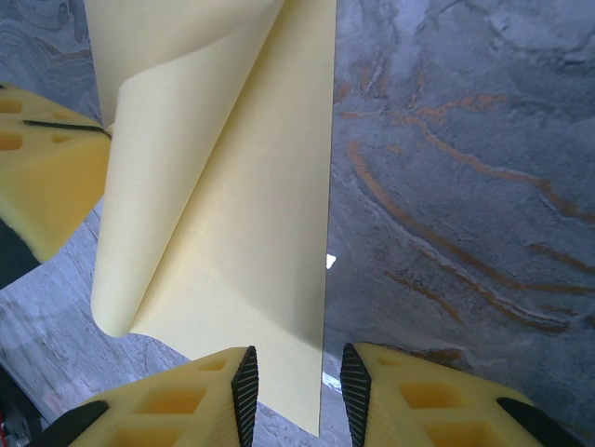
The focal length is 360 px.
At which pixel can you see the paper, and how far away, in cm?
(232, 233), 10.7 cm

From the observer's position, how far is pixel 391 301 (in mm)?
82

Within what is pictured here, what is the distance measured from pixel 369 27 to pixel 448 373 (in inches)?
2.73

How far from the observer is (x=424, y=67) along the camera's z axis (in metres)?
0.066

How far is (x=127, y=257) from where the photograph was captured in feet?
0.396

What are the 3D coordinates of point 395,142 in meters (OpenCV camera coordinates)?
(0.019, -0.016, 0.072)

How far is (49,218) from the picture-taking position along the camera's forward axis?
105mm

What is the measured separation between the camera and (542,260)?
2.47 inches

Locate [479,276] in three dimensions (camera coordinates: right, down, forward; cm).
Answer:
(3.5, 1.0, 7.0)

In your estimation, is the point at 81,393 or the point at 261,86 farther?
the point at 81,393

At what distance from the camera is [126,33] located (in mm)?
111

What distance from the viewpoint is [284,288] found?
101mm

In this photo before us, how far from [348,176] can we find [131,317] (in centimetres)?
11.3

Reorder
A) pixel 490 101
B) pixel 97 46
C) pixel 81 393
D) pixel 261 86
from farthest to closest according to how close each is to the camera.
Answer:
1. pixel 81 393
2. pixel 97 46
3. pixel 261 86
4. pixel 490 101

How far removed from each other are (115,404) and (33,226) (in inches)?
2.59

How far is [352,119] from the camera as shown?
0.076 meters

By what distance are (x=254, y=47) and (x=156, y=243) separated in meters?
0.070

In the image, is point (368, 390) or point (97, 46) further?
point (97, 46)
